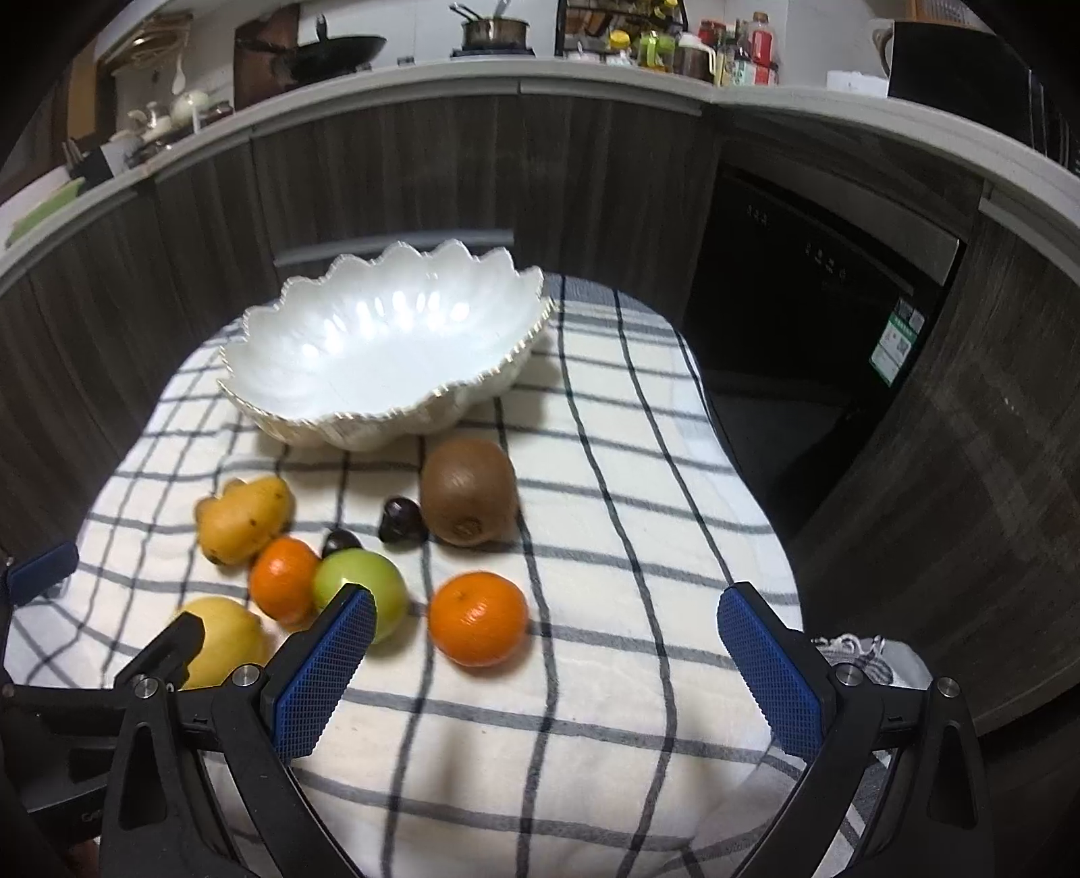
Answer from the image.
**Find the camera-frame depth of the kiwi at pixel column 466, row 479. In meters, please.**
Maybe 0.214 meters.

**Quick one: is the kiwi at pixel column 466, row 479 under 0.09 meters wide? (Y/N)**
Y.

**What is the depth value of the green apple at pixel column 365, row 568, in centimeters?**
The camera is 17.8 centimeters from the green apple at pixel column 365, row 568.

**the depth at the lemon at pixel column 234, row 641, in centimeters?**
The depth is 14.5 centimeters.

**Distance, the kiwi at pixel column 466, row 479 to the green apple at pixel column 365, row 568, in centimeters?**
Just about 6.9 centimeters.

